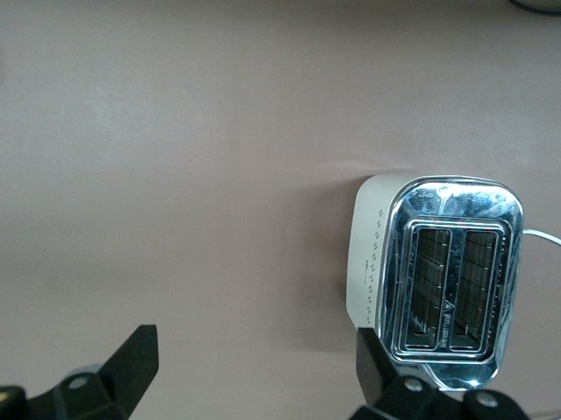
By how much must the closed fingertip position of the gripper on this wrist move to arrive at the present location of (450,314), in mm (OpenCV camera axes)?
(200, 56, 214)

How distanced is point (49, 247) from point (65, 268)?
0.133 ft

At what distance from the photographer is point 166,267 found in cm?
54.2

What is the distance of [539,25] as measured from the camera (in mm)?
517

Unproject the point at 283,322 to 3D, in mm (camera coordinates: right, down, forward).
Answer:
(1, 185, 562)

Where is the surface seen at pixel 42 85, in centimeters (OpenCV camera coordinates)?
(-35.6, -18.7, 49.8)

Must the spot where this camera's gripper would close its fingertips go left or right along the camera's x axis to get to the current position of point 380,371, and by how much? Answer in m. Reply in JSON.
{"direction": "right", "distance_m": 0.044}

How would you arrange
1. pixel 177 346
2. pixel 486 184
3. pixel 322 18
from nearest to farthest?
pixel 486 184, pixel 322 18, pixel 177 346

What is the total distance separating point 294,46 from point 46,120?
0.388m

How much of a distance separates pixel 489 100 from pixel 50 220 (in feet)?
2.338

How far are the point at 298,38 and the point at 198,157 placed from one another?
23.3cm

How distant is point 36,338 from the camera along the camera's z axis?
1.798 ft

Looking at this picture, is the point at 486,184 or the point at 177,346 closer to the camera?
the point at 486,184

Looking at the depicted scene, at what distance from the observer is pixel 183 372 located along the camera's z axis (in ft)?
1.858

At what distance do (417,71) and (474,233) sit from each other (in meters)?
0.275

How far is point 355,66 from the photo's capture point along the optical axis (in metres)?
0.513

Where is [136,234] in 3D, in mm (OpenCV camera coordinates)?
(-231, 36, 533)

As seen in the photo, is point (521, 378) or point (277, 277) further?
point (521, 378)

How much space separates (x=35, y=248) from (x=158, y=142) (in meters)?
0.258

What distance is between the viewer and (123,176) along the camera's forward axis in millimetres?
520

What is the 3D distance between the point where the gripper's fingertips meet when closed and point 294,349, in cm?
44.2

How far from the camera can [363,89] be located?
1.699ft

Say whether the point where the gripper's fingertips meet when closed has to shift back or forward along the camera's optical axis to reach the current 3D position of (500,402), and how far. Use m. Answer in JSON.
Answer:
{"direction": "back", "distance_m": 0.071}

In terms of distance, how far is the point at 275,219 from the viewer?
0.539 meters

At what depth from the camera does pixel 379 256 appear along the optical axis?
0.387 metres

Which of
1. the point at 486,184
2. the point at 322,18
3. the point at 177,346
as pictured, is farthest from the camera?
the point at 177,346

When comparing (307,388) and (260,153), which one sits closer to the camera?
(260,153)
